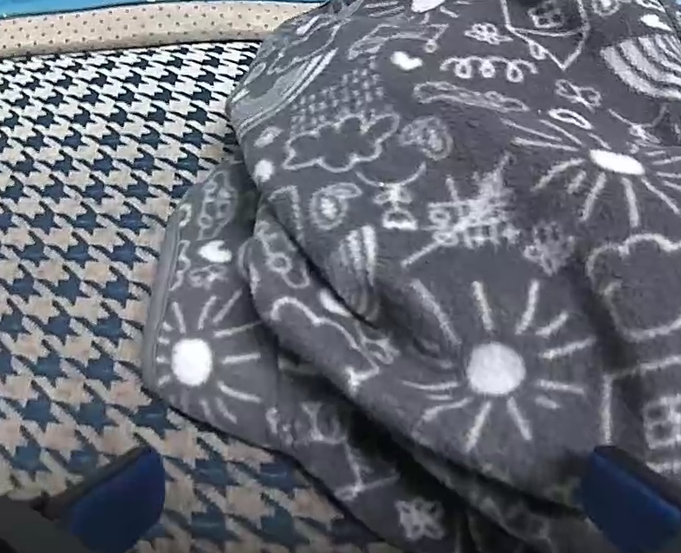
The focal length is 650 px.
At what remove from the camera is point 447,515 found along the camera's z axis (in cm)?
20.1

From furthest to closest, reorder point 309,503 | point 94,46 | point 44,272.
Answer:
point 94,46 → point 44,272 → point 309,503

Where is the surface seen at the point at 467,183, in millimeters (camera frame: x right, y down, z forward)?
(40, -29, 198)

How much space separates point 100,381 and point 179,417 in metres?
0.039

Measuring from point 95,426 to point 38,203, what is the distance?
0.144m

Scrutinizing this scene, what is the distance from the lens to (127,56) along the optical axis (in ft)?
1.380

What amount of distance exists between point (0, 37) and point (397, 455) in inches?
16.68

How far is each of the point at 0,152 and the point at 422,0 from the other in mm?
253

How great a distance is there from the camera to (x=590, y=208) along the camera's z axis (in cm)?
17.1

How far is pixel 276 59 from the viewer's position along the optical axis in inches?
11.49

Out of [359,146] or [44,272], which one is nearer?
[359,146]

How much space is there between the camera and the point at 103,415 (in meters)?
0.235

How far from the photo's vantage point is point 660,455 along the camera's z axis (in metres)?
0.142

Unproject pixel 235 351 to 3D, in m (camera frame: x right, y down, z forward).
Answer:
(-0.038, 0.027, 0.229)

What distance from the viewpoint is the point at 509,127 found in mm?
193

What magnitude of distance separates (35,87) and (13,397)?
0.803 ft

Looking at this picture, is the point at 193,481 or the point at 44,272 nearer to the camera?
the point at 193,481

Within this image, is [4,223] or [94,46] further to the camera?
[94,46]

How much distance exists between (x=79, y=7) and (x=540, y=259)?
0.406 meters

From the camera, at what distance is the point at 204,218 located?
0.904 feet

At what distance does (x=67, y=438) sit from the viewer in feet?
0.741

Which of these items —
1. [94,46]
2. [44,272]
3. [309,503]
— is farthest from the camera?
[94,46]

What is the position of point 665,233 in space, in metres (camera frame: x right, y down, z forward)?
(0.089, -0.012, 0.161)
